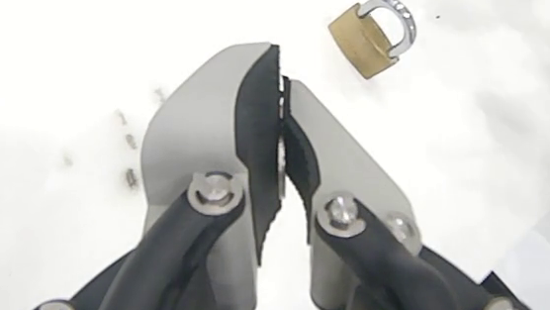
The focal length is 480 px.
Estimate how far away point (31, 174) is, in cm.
22.6
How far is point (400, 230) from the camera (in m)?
0.088
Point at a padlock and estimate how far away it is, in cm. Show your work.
Pixel: (374, 38)
Edges: (357, 4), (396, 63)
Apparent span = √((396 - 357)² + (63 - 4)²) = 71 px
Real span ≈ 4.3 cm
Depth = focal length · real span / apparent span = 480 · 4.3 / 71 = 29.1 cm
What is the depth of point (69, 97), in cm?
24.2
